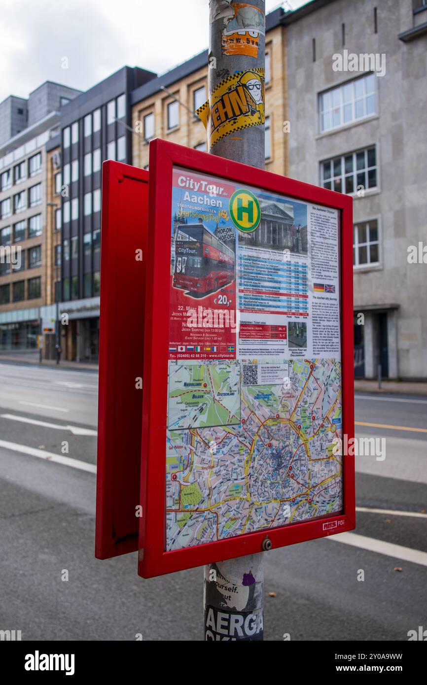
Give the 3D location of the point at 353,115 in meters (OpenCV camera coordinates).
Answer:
(6.66, -10.81, 26.58)

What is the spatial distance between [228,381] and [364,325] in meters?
24.6

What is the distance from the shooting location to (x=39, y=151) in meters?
56.0

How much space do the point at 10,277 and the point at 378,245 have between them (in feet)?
154

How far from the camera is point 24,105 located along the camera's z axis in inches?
2876

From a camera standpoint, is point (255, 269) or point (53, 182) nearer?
point (255, 269)

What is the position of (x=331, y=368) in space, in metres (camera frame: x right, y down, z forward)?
(0.45, 0.10, 2.15)

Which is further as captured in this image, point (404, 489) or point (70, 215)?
point (70, 215)

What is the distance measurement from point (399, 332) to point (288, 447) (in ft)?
78.9

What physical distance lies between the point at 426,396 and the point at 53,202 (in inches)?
1523

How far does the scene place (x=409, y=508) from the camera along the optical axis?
6152 millimetres

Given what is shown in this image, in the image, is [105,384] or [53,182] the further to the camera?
[53,182]

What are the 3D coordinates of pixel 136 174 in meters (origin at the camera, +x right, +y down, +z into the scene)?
(-0.28, -0.60, 2.01)

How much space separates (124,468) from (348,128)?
27671mm

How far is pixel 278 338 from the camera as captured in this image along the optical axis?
196 centimetres

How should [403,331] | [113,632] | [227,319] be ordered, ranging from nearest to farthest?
[227,319], [113,632], [403,331]

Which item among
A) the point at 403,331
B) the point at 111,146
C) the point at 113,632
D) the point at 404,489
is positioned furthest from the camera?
the point at 111,146

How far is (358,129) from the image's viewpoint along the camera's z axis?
2623 cm

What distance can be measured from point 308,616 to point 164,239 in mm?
3236

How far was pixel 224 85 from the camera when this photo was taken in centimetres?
198

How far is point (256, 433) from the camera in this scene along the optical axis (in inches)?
74.6

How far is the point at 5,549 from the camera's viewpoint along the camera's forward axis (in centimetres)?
511

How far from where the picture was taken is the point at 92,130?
154ft
